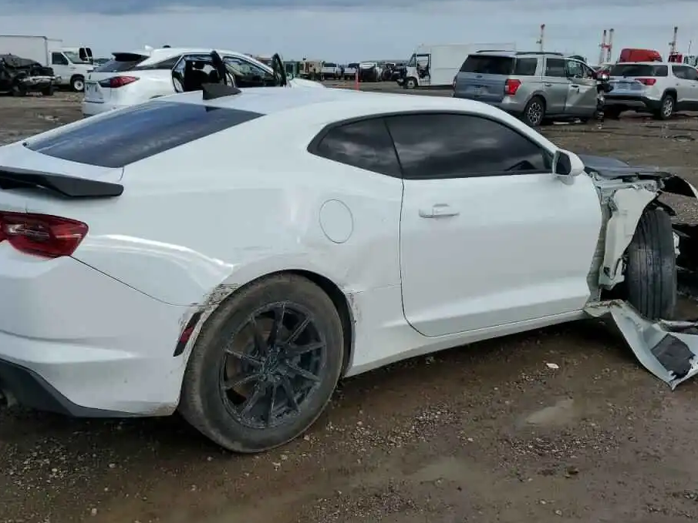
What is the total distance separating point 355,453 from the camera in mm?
3551

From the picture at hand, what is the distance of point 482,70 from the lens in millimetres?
19544

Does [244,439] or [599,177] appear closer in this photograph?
[244,439]

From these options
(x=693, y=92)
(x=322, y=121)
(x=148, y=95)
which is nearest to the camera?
(x=322, y=121)

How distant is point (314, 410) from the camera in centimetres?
357

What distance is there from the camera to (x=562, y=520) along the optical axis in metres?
3.10

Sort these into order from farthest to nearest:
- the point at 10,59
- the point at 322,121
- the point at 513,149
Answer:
the point at 10,59 > the point at 513,149 > the point at 322,121

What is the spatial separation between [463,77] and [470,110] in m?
16.0

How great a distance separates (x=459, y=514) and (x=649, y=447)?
112 cm

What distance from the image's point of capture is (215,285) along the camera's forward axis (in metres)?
3.05

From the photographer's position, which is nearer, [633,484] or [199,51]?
[633,484]

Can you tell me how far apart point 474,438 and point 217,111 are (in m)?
1.95

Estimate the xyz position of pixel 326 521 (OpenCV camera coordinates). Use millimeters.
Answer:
(-85, 985, 3031)

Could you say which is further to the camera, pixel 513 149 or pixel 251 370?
pixel 513 149

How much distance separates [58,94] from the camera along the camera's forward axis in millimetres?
35473

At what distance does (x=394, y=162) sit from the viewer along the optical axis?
3818 millimetres

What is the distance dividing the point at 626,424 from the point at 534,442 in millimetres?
530

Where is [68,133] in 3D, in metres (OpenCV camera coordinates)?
(-1.38, -0.63, 3.92)

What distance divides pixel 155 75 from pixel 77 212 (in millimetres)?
12804

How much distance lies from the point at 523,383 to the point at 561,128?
17.3 m

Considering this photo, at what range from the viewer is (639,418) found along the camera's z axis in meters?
4.01

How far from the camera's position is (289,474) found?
3.35m

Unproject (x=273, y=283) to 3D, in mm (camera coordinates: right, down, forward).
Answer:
(-307, 88, 3258)
